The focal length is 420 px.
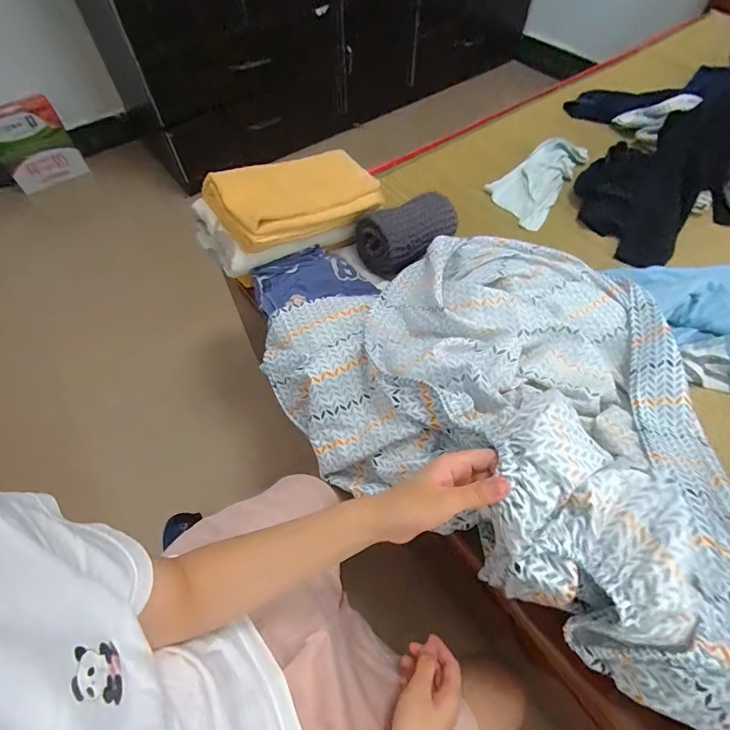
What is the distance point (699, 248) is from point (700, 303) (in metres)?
0.296

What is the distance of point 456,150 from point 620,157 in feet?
1.232

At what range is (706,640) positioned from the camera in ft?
1.119

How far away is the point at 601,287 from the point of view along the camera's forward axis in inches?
26.48

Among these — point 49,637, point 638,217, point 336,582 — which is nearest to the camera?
point 49,637

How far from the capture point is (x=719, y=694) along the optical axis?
0.367 meters

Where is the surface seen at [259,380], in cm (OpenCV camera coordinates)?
(-34.3, 4.8, 136.0)

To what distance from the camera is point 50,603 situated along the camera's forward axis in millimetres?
232

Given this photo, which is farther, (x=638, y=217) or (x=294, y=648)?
(x=638, y=217)

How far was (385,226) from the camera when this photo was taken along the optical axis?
75.1cm

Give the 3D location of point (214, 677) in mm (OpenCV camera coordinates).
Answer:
(-131, 272, 364)

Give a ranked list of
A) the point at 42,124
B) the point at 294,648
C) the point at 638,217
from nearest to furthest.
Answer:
the point at 294,648
the point at 638,217
the point at 42,124

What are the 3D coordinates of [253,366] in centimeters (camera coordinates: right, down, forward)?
(-36.0, 0.5, 134.8)

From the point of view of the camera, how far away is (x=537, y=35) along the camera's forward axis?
7.188 feet

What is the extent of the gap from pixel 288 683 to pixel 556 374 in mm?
491

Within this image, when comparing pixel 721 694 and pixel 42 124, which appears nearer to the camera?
pixel 721 694

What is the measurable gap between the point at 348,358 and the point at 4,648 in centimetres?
47.8

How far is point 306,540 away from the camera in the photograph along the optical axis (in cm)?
36.0

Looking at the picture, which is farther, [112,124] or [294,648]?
[112,124]

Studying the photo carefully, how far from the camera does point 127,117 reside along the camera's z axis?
161.0 cm

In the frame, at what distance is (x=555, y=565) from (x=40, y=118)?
1893 millimetres

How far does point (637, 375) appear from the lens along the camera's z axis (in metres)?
0.605

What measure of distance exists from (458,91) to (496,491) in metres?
2.255
